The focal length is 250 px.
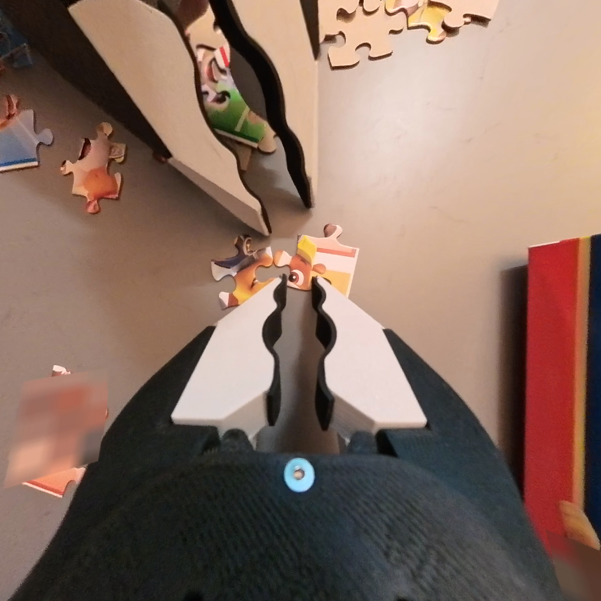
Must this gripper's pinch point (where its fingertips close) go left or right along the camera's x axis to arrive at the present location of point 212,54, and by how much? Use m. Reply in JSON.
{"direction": "left", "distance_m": 0.057}

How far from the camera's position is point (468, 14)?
153 millimetres

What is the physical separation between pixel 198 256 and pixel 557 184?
22.1 cm

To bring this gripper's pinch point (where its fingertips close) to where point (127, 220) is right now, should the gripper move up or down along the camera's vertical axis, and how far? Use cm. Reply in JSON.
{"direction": "up", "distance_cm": 3.8}

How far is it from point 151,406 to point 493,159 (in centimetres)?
21.0

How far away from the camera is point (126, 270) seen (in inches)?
6.46

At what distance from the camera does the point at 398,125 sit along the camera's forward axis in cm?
15.6

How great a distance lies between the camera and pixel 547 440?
0.121 meters

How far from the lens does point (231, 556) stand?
0.040m

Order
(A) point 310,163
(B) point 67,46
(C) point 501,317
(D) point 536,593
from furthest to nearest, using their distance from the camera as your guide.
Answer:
(C) point 501,317 → (A) point 310,163 → (B) point 67,46 → (D) point 536,593

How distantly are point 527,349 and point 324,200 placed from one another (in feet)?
0.454

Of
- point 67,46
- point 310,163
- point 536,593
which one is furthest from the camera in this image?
point 310,163

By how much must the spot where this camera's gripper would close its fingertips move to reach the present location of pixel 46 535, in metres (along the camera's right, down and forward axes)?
(-0.162, 0.165, 0.009)

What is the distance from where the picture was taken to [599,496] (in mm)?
104

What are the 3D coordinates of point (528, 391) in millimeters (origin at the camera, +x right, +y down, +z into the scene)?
(118, 47, 130)

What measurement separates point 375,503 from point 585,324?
0.132 metres

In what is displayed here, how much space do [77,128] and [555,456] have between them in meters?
0.331

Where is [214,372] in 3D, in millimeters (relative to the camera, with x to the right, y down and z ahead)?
(-26, 22, 76)

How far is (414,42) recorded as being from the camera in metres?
0.157

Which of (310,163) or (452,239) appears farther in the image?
(452,239)

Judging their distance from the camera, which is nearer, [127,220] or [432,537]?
[432,537]

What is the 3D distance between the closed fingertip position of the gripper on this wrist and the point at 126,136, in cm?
14.9

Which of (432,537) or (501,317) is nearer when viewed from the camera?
(432,537)

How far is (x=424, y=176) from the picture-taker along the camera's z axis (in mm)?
154

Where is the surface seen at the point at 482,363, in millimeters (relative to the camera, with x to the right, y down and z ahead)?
(107, 37, 148)

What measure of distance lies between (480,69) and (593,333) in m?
0.162

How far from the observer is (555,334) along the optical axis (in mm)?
121
